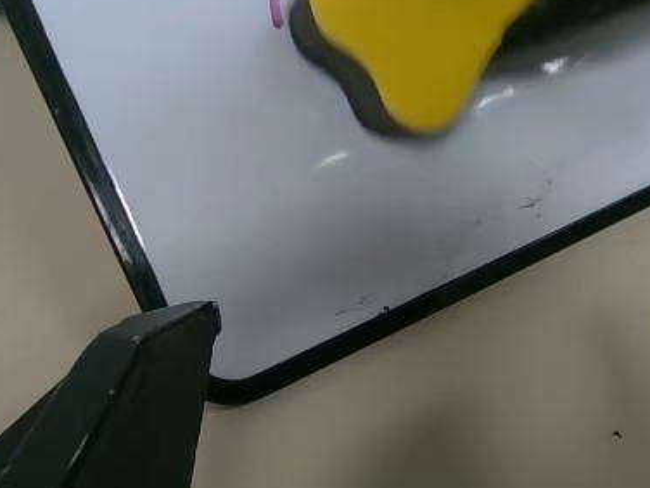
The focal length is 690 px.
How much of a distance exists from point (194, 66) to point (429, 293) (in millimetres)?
66

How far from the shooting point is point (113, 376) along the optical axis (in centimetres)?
7.2

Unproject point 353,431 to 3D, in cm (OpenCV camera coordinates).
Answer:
(0.6, 3.7, 13.5)

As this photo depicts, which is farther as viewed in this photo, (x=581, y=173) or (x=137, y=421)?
(x=581, y=173)

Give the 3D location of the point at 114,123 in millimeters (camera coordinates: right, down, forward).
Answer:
(-40, -23, 134)

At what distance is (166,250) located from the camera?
134mm

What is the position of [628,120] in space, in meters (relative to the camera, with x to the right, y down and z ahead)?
(0.073, -0.030, 0.158)

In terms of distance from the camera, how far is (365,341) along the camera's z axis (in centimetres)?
14.1

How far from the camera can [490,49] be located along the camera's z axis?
133mm

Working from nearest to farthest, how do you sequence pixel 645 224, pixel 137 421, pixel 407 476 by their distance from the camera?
pixel 137 421 → pixel 407 476 → pixel 645 224

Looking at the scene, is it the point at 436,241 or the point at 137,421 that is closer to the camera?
the point at 137,421

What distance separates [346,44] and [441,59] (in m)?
0.019

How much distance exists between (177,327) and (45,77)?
69 mm

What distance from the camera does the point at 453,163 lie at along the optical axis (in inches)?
5.82

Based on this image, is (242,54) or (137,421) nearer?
(137,421)

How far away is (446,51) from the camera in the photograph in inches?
5.25

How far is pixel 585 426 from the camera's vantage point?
0.428 ft

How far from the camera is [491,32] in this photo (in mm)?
133

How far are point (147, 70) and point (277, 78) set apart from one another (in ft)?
0.082

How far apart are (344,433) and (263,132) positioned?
0.062 metres

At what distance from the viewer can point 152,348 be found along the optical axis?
0.262 ft

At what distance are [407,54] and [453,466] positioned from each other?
0.081 m

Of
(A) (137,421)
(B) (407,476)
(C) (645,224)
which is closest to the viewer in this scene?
(A) (137,421)
